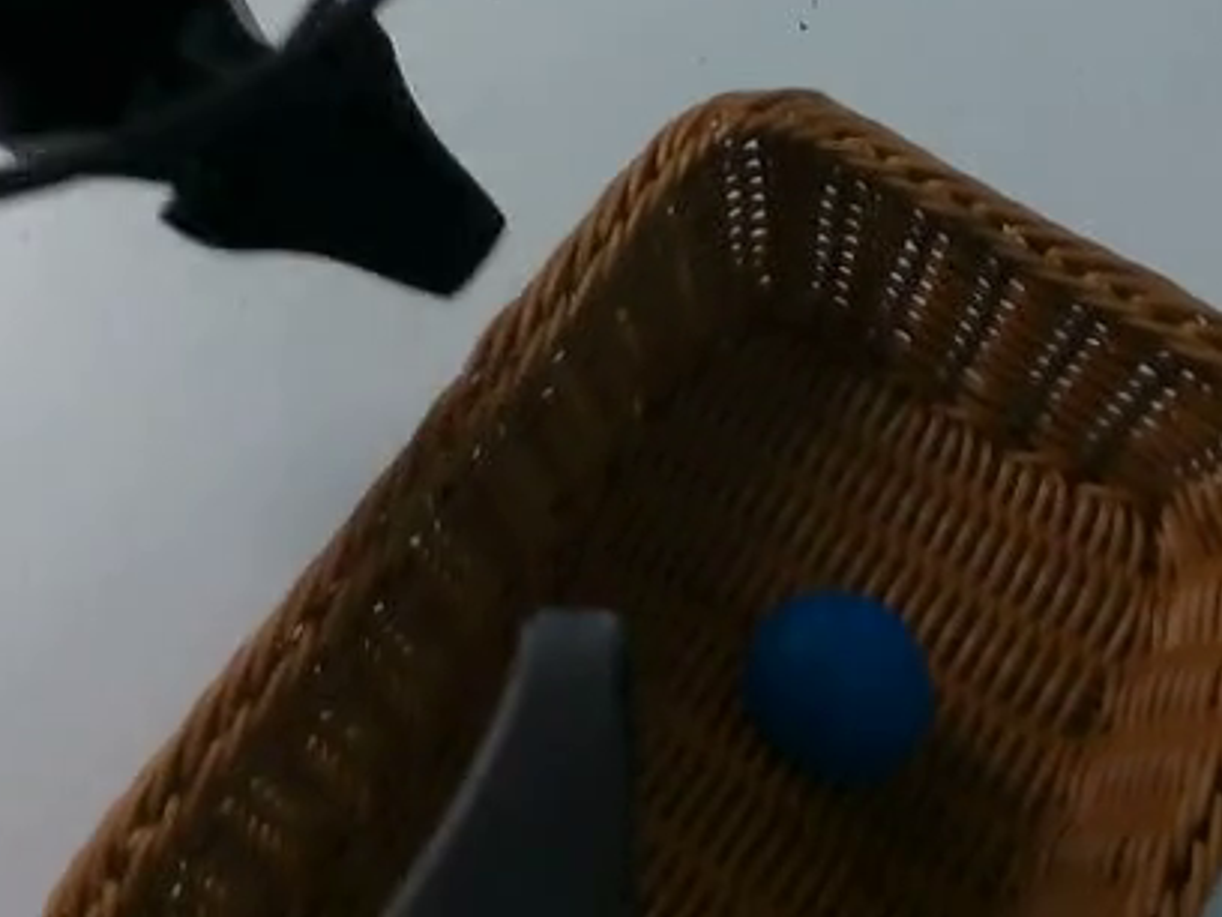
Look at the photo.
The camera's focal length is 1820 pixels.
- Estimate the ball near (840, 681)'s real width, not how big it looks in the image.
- 4.6cm
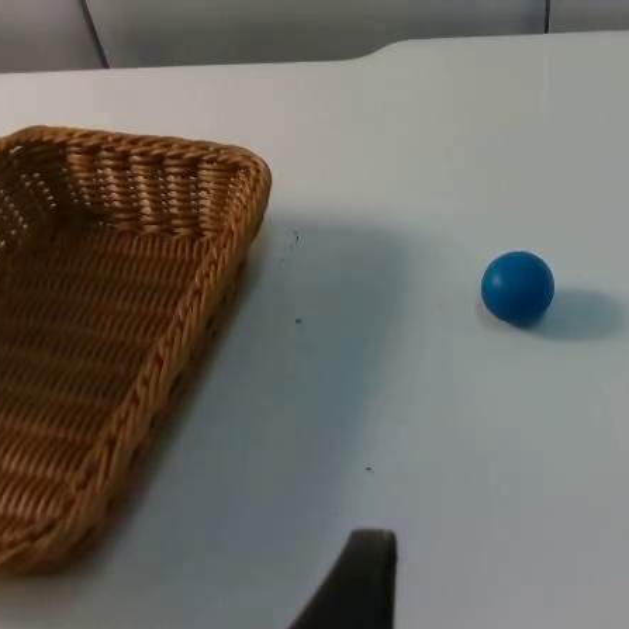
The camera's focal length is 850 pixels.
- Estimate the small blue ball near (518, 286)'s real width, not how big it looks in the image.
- 4.4cm
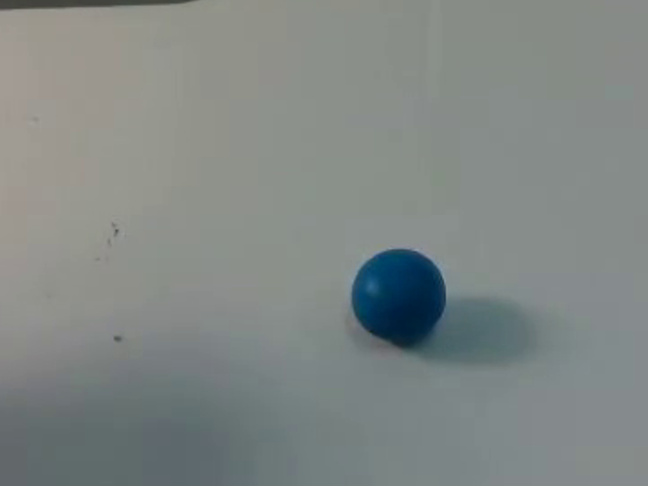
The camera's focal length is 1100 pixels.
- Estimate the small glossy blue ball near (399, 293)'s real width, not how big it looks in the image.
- 4.5cm
